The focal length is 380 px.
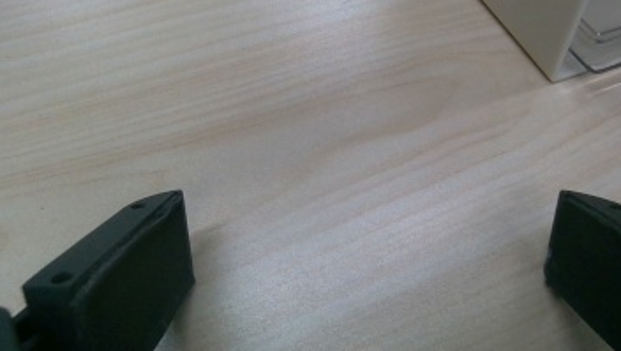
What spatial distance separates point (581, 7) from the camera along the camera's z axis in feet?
0.343

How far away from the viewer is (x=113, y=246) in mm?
63

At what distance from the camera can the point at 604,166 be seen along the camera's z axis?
0.106 m

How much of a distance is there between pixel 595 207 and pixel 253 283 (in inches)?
3.01

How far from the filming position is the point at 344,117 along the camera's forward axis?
0.391 ft

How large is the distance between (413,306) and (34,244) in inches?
3.94

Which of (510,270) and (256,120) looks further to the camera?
(256,120)

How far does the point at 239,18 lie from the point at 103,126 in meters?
0.061

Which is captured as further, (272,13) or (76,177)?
(272,13)

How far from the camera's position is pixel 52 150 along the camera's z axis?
0.118m

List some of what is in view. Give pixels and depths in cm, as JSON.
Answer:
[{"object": "box", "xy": [544, 13], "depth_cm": 11.5}]

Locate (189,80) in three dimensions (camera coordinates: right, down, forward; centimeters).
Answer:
(-4.0, -3.2, 12.9)

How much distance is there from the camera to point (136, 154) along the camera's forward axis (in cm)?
11.6

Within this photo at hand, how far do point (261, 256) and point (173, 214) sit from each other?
0.030 meters

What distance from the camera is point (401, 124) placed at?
0.383 ft

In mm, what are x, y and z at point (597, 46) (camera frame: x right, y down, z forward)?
(97, -44, 125)

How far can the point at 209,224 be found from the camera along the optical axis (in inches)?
4.11
